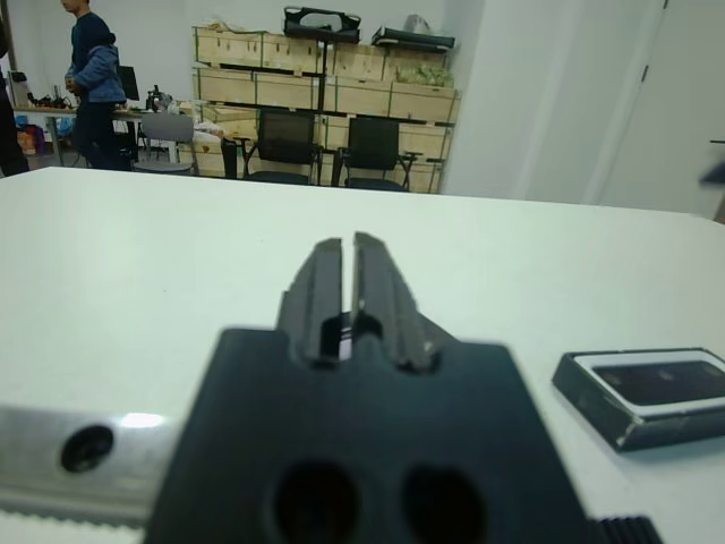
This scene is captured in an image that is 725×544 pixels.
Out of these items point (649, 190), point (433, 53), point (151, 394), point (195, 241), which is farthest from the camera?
point (433, 53)

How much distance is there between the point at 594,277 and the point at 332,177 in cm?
267.8

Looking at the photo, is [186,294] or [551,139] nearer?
[186,294]

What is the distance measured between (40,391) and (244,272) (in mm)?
156

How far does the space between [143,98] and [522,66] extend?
11.418ft

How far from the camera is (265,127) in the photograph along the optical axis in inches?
106.54

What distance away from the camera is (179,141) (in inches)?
107.54

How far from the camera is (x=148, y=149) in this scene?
2.895 meters

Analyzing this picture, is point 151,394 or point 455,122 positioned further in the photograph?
point 455,122

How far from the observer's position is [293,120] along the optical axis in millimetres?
2715

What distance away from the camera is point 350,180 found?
2722 mm

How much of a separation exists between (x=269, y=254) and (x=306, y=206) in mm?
208

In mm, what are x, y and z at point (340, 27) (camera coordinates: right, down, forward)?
(-20, -2087, 2827)

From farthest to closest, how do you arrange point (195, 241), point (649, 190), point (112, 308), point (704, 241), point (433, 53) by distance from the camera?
point (433, 53) > point (649, 190) > point (704, 241) > point (195, 241) > point (112, 308)

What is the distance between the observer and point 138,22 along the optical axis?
3.097m

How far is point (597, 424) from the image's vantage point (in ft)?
0.528

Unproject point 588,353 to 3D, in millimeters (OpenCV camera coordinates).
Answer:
(135, 44, 183)

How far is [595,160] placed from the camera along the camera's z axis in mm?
2740

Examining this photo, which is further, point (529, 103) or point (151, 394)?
point (529, 103)

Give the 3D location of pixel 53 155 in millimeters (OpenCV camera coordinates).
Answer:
(-2941, -1201, 3355)

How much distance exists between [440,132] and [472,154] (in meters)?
0.376

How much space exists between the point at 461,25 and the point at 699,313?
10.637 ft

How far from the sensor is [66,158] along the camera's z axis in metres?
3.386
